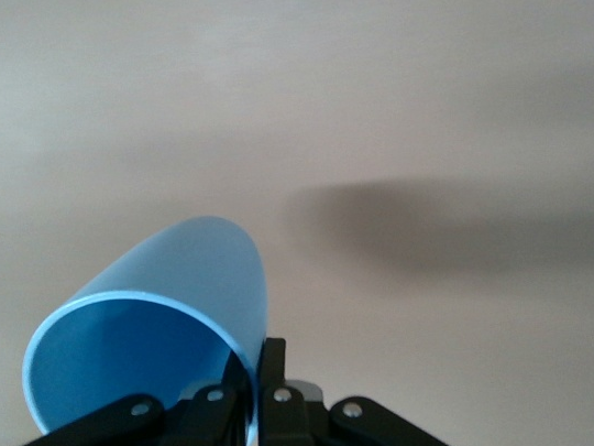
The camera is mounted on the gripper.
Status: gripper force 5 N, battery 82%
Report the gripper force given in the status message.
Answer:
5 N
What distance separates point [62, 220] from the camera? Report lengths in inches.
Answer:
15.6 inches
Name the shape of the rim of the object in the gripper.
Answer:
Round
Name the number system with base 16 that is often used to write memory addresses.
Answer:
Hexadecimal
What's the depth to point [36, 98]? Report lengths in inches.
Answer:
13.9 inches
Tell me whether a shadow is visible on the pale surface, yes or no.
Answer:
Yes, there is.
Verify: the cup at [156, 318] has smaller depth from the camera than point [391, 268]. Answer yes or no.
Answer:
Yes
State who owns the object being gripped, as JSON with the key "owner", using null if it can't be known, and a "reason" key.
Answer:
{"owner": null, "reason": "The photo can't show who owns it."}
